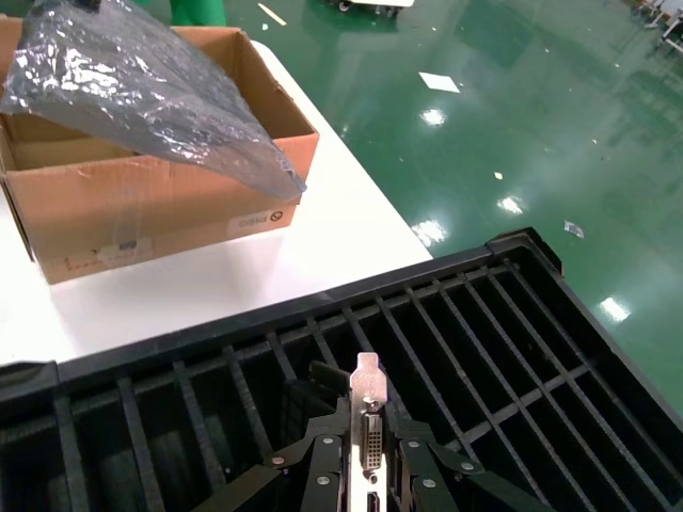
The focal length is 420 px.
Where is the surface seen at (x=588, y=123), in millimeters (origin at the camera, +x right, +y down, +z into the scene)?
(1878, -1041, 3177)

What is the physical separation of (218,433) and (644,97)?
16.521ft

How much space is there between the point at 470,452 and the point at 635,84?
514.2 cm

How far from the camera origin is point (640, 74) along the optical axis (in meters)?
4.451

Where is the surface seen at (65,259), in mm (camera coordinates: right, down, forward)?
(-294, 1, 438)

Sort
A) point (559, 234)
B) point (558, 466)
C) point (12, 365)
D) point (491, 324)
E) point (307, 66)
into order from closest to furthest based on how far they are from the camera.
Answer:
point (12, 365) → point (558, 466) → point (491, 324) → point (559, 234) → point (307, 66)

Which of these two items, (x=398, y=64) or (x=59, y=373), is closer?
(x=59, y=373)

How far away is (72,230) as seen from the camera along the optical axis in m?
0.412

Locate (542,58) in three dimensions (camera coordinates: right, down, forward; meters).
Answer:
(1.800, -1.817, 3.746)

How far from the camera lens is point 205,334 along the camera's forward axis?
13.14 inches

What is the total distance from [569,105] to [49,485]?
12.603 feet

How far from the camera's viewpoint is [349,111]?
2181 mm

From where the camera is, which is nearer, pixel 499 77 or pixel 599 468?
pixel 599 468

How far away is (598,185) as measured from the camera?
259.1cm

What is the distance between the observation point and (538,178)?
94.09 inches

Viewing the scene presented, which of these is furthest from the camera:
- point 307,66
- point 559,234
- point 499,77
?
point 499,77

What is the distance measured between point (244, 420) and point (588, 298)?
1938 mm

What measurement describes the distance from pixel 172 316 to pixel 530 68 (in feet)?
12.693

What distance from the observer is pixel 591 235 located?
2.219 m

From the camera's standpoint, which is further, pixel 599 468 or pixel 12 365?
pixel 599 468

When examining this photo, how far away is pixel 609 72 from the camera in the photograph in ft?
13.656

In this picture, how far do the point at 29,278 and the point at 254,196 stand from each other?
26.3 centimetres

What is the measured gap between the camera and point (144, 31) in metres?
0.316
